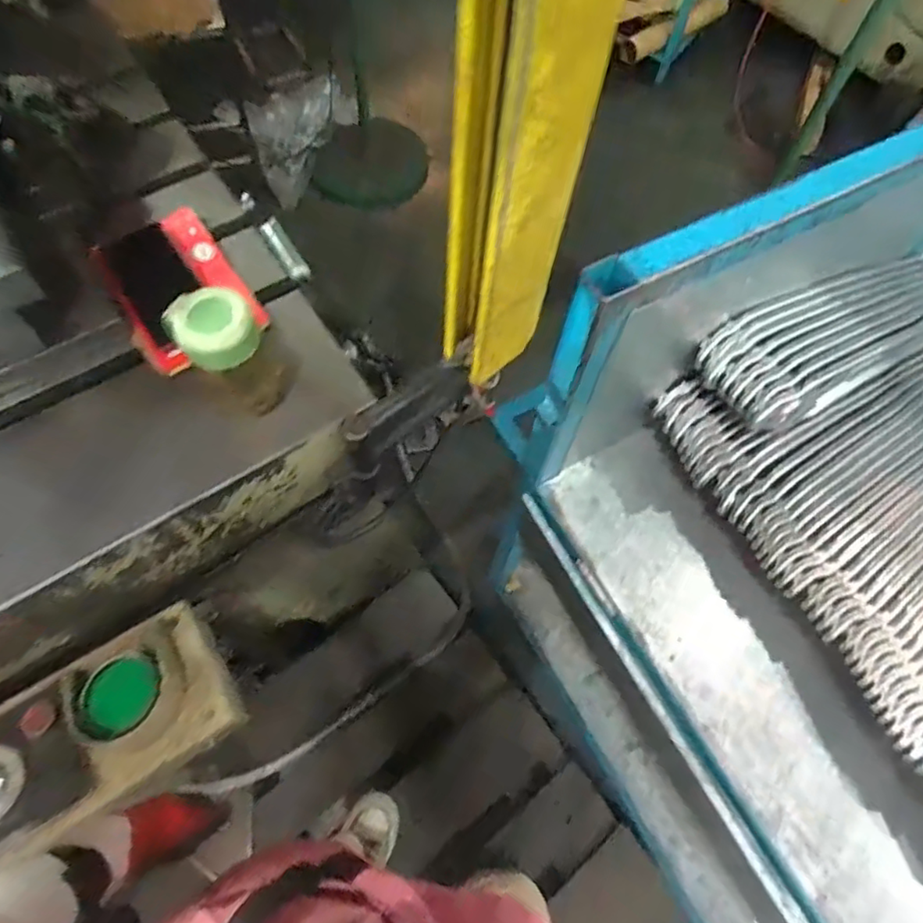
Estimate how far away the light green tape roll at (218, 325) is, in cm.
51.7
